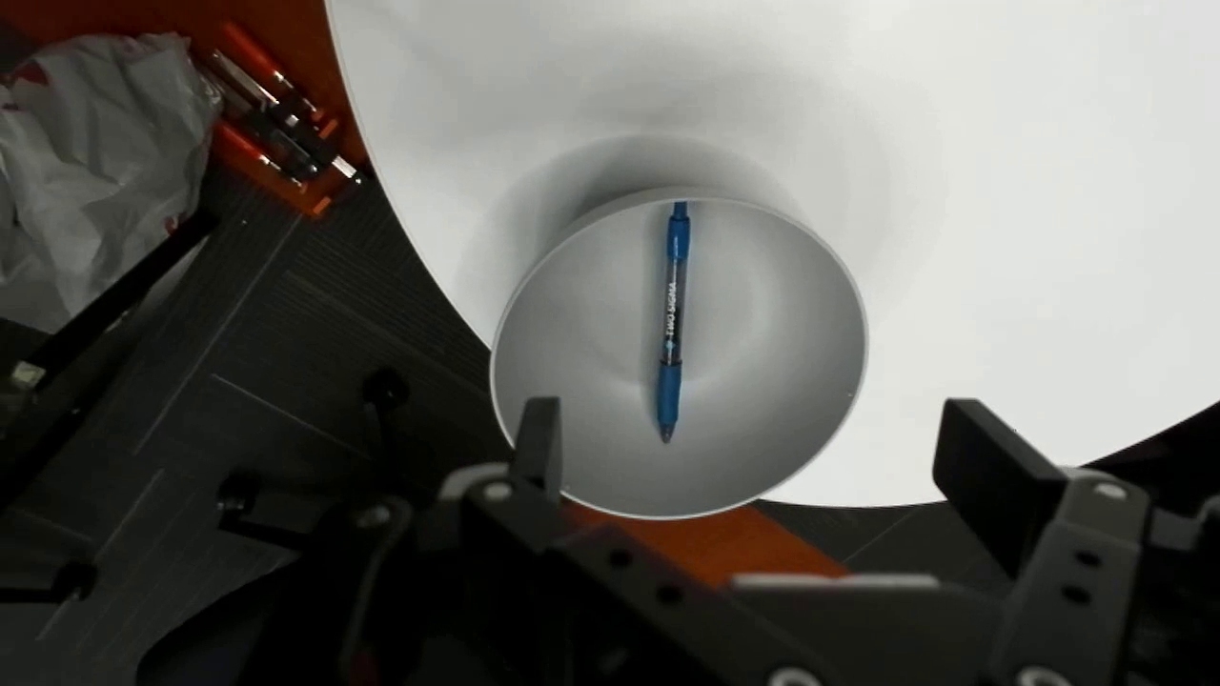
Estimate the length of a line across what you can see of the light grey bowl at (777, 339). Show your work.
Real size ≈ 16.2 cm
Edges: (560, 245), (801, 467)
Size in the image = √((801 − 560)² + (467 − 245)²) = 328 px
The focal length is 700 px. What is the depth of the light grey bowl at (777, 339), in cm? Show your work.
Depth = focal length × real size ÷ size in the image = 700 × 16.2 ÷ 328 = 34.6 cm
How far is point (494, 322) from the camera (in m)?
0.364
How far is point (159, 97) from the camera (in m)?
0.851
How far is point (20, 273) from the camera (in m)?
0.834
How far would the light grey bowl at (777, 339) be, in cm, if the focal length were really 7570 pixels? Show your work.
Depth = focal length × real size ÷ size in the image = 7570 × 16.2 ÷ 328 = 373.9 cm
